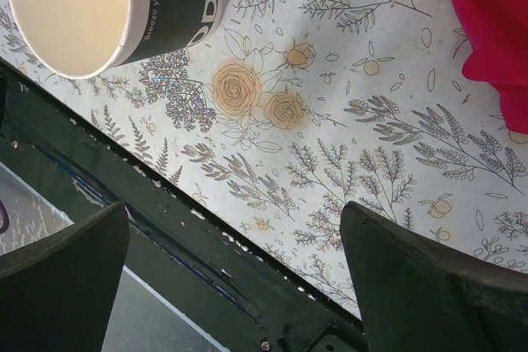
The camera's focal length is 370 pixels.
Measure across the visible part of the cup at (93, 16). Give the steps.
Real size ≈ 12.5 cm
Edge pixels: (14, 16), (220, 16)
Size in pixels = 220 − 14 = 206 px
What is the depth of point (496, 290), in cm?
6.1
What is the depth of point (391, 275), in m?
0.100
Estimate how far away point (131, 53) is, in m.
0.190
